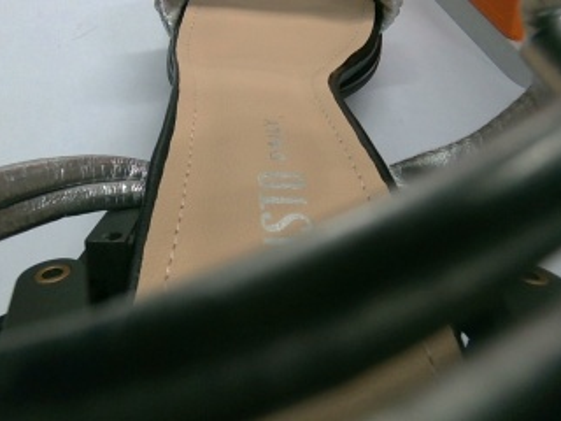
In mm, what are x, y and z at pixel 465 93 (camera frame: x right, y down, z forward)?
(87, -55, 187)

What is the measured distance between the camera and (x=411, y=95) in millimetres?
183

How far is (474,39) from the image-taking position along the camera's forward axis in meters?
0.211

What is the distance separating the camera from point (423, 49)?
7.96 inches

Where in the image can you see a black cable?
(328, 290)

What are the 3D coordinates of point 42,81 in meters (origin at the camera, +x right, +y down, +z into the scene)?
(-0.108, -0.059, 0.163)

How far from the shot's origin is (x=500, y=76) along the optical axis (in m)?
0.197

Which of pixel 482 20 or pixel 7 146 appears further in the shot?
pixel 482 20

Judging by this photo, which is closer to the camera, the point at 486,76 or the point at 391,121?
the point at 391,121

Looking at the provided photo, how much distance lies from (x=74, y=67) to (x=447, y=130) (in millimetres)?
173

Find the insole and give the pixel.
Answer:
(267,132)

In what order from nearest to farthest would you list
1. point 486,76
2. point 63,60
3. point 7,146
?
point 7,146
point 63,60
point 486,76

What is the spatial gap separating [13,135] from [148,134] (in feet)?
0.182

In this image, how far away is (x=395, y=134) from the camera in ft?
0.555

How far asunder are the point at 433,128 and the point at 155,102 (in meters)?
0.123

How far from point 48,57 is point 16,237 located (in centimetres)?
9.9

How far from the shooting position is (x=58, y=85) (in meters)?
0.163

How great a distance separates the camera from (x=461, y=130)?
0.175 metres

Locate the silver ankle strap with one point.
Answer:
(4, 186)

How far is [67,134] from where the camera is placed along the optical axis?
15.0 centimetres
